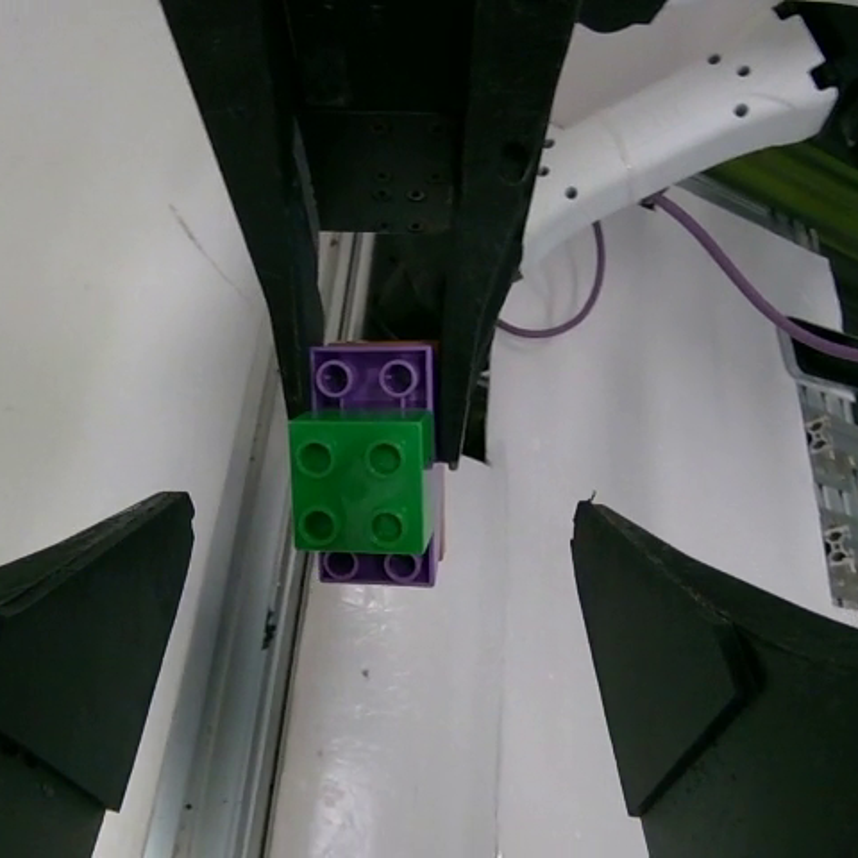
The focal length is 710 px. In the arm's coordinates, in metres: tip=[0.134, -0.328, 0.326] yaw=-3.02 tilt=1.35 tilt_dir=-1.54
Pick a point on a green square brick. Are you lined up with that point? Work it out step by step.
Green square brick: at (360, 465)
Going straight down, the gripper lands at: (346, 539)
Offset right in the image ~ 0.000 m
Offset up in the image ~ 0.015 m
Image right, in the arm's axes = (cos(yaw), sin(yaw)) = (cos(-3.02), sin(-3.02)) = (-0.993, -0.121)
Image up, in the arm's axes = (-sin(yaw), cos(yaw)) = (0.121, -0.993)
Move = offset right * image right + offset up * image up = 0.000 * (-0.993, -0.121) + 0.015 * (0.121, -0.993) = (0.002, -0.015) m
Target = tip + move = (0.134, -0.328) + (0.002, -0.015) = (0.136, -0.343) m
Length of the move = sqrt(0.002**2 + (-0.015)**2) = 0.015 m
Lined up (within 0.02 m)? 0.015 < 0.02, so yes
